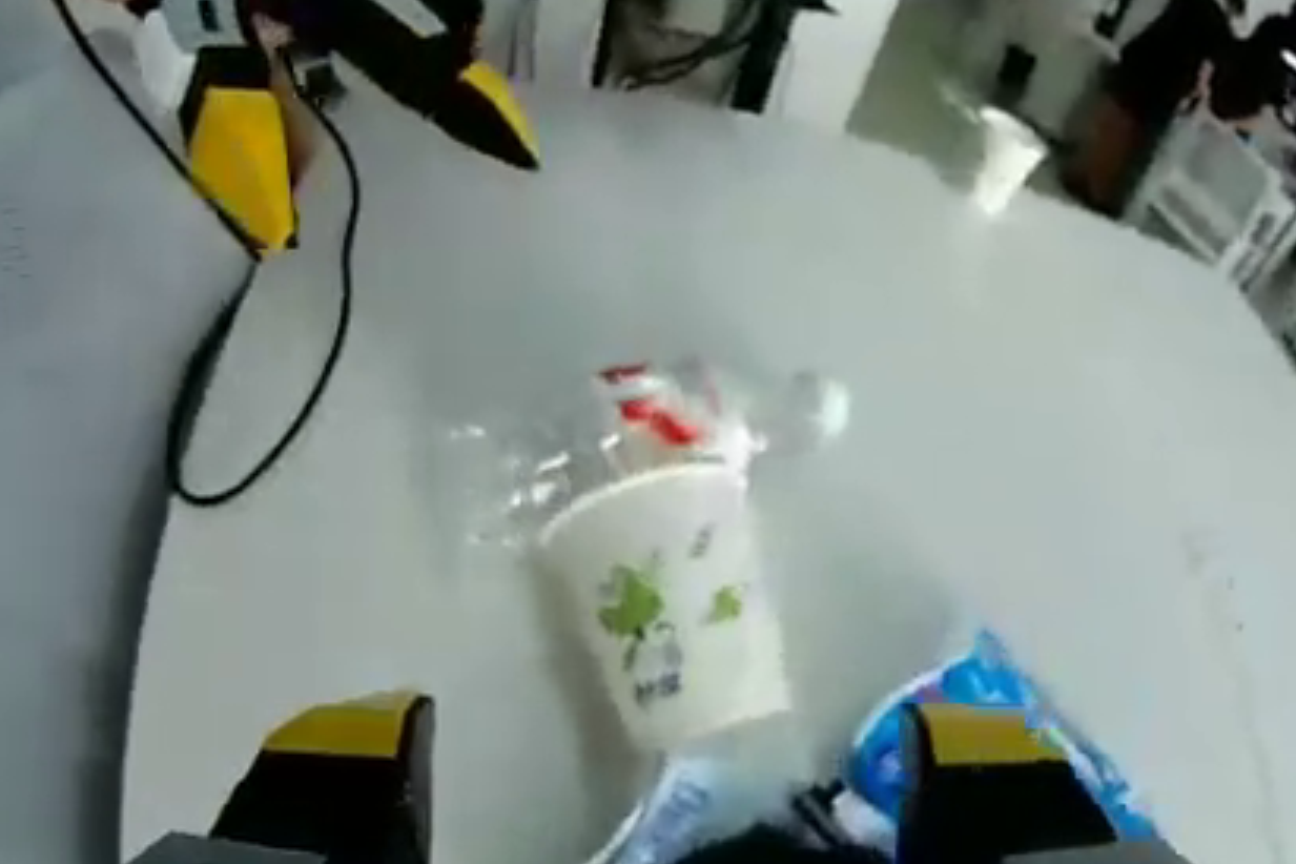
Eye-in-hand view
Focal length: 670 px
- the paper cup at (654, 559) width, estimated: 61 millimetres
- straight-line distance the blue packet at (982, 682) to the paper cup at (654, 559): 128 millimetres
- the blue packet at (982, 682) depth estimate: 204 millimetres
